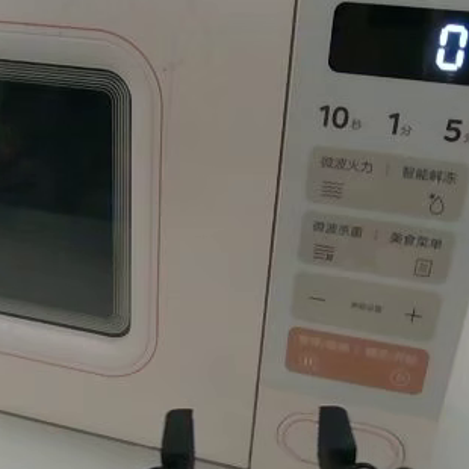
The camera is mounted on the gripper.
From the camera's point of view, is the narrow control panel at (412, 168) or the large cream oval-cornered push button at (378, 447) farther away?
the large cream oval-cornered push button
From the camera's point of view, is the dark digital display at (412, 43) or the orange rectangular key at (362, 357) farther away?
the orange rectangular key
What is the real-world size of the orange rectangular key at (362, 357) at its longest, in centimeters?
5.9 centimeters
